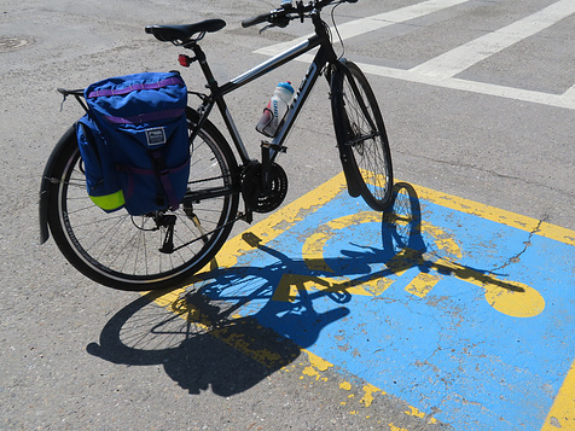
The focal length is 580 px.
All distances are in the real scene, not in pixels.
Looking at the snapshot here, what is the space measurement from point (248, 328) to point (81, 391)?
0.88 meters

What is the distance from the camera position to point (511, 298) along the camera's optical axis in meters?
3.29

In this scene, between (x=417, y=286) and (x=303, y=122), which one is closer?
(x=417, y=286)

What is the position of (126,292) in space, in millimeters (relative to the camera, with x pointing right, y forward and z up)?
(-971, 3536, -468)

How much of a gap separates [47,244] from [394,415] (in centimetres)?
260

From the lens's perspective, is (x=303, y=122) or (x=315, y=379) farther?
(x=303, y=122)

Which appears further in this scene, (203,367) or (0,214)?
(0,214)

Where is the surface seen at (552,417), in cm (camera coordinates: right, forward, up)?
(120, 254, -92)

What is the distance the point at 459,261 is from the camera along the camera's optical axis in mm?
3647

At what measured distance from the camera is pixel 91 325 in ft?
10.6

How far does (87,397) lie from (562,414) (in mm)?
2210

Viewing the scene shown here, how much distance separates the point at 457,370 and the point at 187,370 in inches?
53.0

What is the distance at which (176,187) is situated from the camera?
3065mm

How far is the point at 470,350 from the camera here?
115 inches

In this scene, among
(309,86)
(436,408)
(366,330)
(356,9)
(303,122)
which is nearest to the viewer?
(436,408)

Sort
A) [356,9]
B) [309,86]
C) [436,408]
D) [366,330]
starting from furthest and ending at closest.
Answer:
[356,9] → [309,86] → [366,330] → [436,408]

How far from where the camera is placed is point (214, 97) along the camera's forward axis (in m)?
3.37

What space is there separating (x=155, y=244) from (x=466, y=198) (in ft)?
7.69

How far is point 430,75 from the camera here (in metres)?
7.09

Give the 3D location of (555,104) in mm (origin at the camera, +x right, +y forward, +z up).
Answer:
(2887, 6116, 1199)

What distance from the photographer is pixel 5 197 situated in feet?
15.0

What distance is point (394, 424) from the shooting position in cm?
255

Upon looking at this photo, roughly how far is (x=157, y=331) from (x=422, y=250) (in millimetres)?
1748
